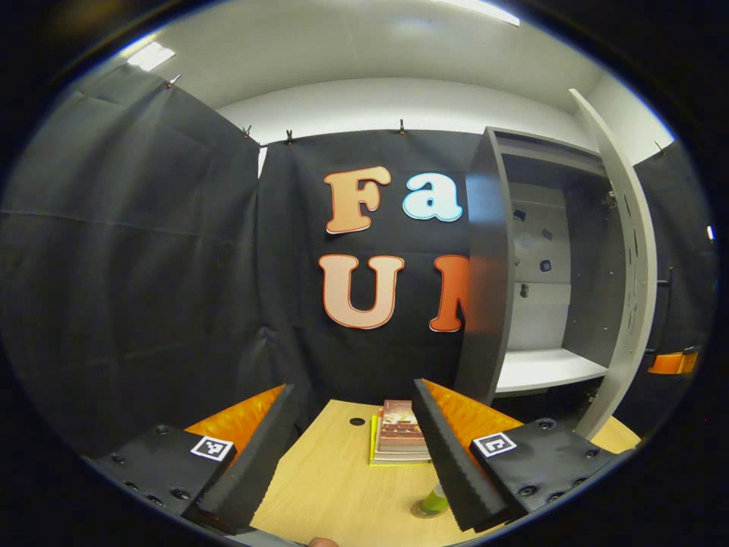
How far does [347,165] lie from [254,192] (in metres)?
0.473

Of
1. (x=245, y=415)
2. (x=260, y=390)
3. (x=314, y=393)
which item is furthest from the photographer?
(x=314, y=393)

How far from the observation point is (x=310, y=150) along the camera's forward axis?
1.068m

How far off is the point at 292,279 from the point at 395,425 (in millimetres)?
801

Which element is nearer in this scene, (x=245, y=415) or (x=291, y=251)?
(x=245, y=415)

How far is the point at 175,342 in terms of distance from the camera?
558 millimetres

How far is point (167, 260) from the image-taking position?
56.2cm

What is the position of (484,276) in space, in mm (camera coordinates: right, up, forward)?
(309, -8, 567)

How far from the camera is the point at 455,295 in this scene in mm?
867

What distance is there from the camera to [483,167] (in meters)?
0.514

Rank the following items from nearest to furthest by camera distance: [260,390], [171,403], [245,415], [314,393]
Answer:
[245,415], [171,403], [260,390], [314,393]

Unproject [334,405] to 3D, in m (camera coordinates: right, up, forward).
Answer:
(-0.122, -0.652, 0.906)

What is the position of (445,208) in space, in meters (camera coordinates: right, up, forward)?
(0.333, 0.299, 0.919)

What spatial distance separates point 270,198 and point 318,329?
733 millimetres

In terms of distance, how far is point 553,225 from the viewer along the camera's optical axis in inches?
25.04

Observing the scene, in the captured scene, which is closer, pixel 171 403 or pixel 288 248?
pixel 171 403

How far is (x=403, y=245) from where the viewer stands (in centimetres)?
95.2

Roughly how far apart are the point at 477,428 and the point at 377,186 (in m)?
1.034

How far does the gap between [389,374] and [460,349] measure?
31.6 cm

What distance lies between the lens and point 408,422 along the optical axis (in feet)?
1.998

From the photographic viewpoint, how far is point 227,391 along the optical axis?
728 millimetres

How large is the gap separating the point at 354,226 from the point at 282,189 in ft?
1.384

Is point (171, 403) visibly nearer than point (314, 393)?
Yes
